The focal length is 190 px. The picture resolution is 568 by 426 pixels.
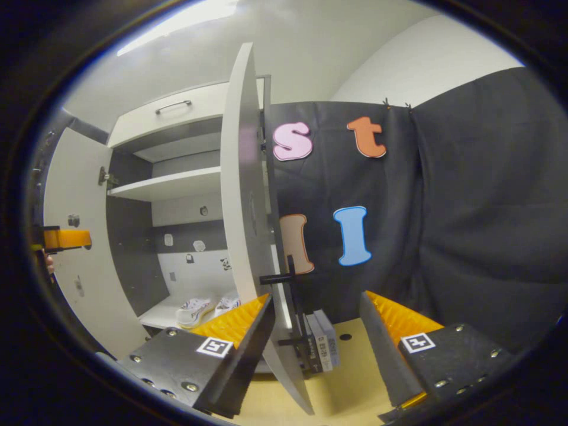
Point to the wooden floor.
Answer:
[347,384]

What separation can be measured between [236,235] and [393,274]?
0.872m

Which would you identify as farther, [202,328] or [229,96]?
[229,96]

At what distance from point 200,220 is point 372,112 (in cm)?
101.2

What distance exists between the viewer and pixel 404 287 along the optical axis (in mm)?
745

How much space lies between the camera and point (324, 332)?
0.411 metres

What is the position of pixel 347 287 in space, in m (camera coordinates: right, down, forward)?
(0.282, 0.392, 0.774)

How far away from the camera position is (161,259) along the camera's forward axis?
24.75 inches

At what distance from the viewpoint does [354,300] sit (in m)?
0.764

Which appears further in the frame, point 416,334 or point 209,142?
point 209,142

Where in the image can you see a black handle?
(282, 278)

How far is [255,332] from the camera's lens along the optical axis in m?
0.092

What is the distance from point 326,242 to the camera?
0.798 meters

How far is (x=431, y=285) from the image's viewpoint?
614 mm

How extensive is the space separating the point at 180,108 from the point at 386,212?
0.894 metres

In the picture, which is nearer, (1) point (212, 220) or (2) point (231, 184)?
(2) point (231, 184)

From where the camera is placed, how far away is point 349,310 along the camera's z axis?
0.760m

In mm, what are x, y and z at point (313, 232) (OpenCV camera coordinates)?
(125, 97, 806)

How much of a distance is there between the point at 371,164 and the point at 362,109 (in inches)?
15.37

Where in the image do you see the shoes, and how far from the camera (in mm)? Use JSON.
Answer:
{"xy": [206, 308], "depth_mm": 495}
